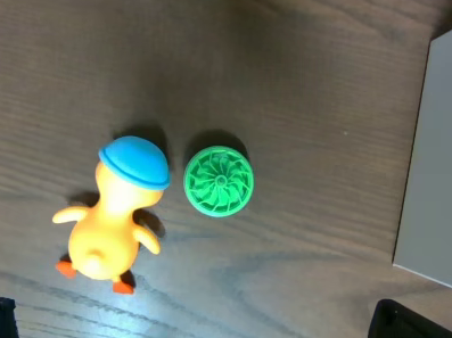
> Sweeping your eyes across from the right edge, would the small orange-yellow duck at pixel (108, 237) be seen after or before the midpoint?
after
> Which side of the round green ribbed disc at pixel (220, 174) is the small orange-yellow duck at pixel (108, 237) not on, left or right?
right
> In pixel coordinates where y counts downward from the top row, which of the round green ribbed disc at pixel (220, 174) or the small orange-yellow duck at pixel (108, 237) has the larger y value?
the small orange-yellow duck
